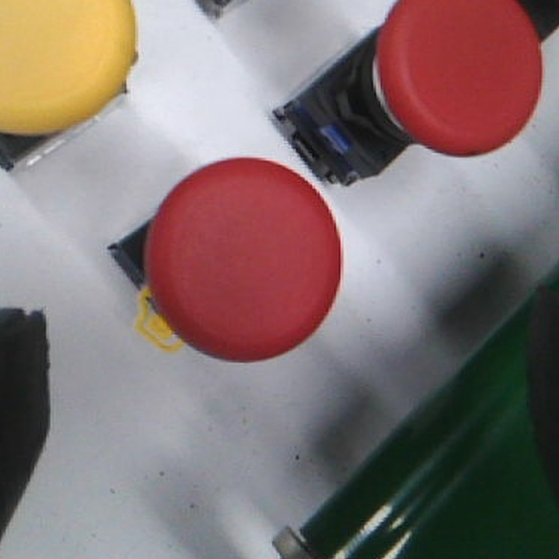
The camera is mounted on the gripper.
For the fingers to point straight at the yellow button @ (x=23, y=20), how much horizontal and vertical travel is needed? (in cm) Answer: Left: 4.5 cm and up: 5.5 cm
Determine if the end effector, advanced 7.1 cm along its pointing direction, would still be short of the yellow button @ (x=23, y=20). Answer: Nope
